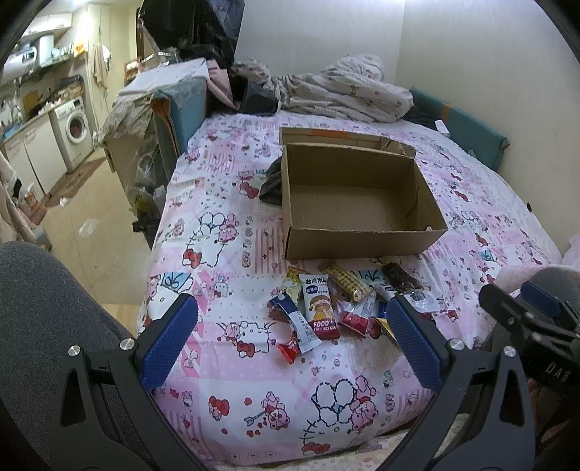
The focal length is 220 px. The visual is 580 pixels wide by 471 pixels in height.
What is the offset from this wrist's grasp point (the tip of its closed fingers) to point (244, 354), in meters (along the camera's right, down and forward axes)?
(-0.058, 0.117, 0.114)

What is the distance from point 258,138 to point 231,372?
2.221 ft

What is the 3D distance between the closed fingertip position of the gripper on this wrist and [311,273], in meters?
0.23

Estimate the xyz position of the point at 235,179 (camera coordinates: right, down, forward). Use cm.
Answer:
(-13.3, -12.6, 51.5)

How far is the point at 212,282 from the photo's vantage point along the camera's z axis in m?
0.32

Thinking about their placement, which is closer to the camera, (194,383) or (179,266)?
(194,383)

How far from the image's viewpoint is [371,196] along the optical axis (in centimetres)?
47.0

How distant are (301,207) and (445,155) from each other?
0.84 m

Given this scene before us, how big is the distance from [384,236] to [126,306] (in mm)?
743

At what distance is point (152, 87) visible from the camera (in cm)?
62.4

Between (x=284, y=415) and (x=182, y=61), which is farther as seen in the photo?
(x=182, y=61)

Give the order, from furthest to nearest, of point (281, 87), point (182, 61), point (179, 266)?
point (281, 87), point (182, 61), point (179, 266)

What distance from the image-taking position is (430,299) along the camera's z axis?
0.28 metres

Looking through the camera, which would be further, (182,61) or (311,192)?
(182,61)

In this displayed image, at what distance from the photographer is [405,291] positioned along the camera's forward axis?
0.965ft

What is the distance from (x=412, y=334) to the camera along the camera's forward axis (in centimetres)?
7.8

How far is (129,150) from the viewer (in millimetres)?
663

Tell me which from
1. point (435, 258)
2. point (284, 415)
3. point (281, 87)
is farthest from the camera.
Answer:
point (281, 87)

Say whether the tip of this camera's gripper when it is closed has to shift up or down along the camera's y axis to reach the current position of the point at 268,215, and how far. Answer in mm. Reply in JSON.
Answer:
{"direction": "up", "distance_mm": 68}

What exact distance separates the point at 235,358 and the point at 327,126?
35.61 inches

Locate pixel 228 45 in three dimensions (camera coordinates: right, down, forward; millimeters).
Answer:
(-331, -984, 831)

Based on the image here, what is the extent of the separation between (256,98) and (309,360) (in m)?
1.04

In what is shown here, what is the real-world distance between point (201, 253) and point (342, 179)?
317mm

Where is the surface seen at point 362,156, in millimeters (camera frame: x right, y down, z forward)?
(139, -149, 407)

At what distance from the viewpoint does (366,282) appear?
0.34 meters

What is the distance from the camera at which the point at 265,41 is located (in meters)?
1.22

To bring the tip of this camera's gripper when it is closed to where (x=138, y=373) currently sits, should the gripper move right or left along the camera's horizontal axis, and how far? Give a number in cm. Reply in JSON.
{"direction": "left", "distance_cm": 5.5}
